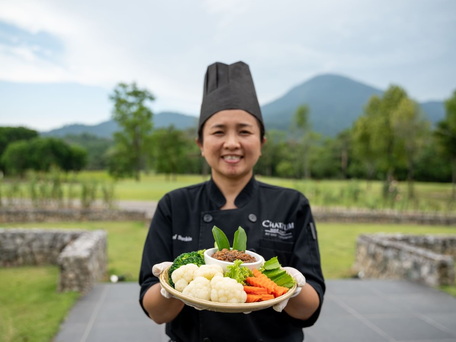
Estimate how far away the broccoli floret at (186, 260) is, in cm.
107.9
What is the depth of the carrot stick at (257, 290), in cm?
94.6
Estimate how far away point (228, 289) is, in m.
0.890
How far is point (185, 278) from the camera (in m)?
0.984
